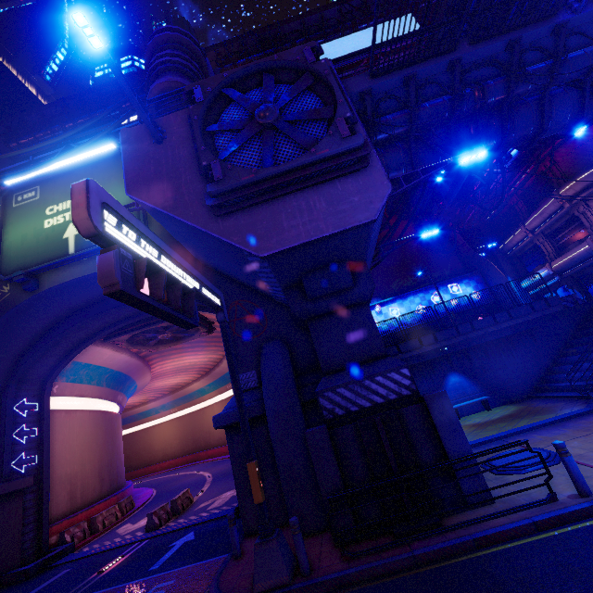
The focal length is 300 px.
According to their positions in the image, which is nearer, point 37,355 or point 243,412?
point 243,412

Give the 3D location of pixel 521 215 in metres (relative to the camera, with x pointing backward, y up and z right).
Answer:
(-29.92, 8.18, 22.68)

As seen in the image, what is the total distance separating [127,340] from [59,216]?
9.73 meters

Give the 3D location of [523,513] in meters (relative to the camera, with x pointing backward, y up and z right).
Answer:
(-6.33, -4.64, 4.86)

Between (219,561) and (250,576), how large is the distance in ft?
8.56

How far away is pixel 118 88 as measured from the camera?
37938 mm

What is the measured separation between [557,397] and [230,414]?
16523 mm

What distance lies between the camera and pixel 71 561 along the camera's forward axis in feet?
44.8

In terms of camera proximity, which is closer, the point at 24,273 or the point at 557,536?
the point at 557,536

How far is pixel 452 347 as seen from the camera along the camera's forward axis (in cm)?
1906

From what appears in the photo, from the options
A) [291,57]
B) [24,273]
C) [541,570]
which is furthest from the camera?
[24,273]

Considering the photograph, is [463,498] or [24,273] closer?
[463,498]

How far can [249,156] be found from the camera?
8148mm

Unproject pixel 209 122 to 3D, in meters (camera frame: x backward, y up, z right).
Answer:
(-8.63, 5.06, -2.52)

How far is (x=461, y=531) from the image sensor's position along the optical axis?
6379 millimetres

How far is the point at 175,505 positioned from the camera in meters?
16.5

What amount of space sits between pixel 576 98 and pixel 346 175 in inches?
402

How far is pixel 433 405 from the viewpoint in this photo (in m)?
7.94

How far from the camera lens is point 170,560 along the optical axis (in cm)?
1030

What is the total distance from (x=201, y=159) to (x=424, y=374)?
1761 centimetres

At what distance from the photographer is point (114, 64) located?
7.60 m

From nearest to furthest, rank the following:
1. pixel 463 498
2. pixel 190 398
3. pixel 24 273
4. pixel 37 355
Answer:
pixel 463 498, pixel 24 273, pixel 37 355, pixel 190 398

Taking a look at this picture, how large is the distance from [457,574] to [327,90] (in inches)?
450
